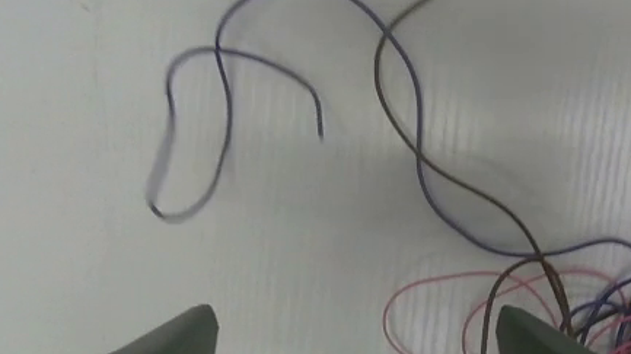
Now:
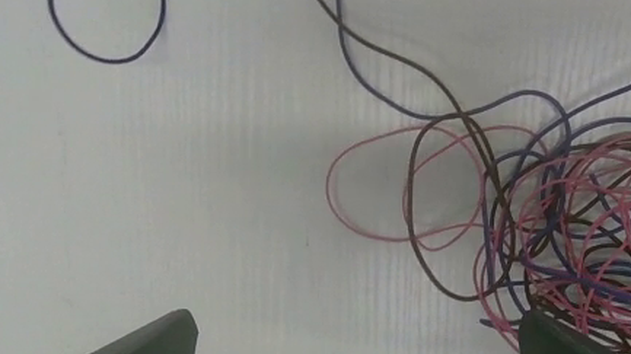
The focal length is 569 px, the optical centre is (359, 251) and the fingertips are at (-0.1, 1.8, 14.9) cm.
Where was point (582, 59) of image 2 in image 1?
out of view
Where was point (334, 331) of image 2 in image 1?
out of view
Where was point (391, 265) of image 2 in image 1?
out of view
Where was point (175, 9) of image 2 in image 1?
[242, 133]
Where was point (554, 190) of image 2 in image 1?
out of view
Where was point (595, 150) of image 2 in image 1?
out of view
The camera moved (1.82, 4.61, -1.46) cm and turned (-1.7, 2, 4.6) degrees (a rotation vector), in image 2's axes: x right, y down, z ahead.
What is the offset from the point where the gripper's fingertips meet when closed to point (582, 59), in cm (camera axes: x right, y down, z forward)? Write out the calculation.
Match in image 1: out of view, so can't triangulate
Depth by eye ≈ 22.1 cm
Right of the camera = (x - centre x) · depth / focal length = (582 - 359) · 22.1 / 569 = 8.7 cm
Down from the camera = (y - centre y) · depth / focal length = (59 - 251) · 22.1 / 569 = -7.5 cm
From the fingertips = (right, down, depth) - fingertips = (8.7, -7.5, 22.1) - (-0.1, 1.8, 14.9) = (8.8, -9.3, 7.2) cm
Between the fingers? no
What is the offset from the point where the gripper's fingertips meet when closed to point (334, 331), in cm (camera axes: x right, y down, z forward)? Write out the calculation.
Match in image 1: out of view, so can't triangulate
Depth by eye ≈ 27.2 cm
Right of the camera = (x - centre x) · depth / focal length = (334 - 359) · 27.2 / 569 = -1.2 cm
Down from the camera = (y - centre y) · depth / focal length = (331 - 251) · 27.2 / 569 = 3.8 cm
From the fingertips = (right, down, depth) - fingertips = (-1.2, 3.8, 27.2) - (-0.1, 1.8, 14.9) = (-1.1, 2.0, 12.3) cm
Between the fingers? no
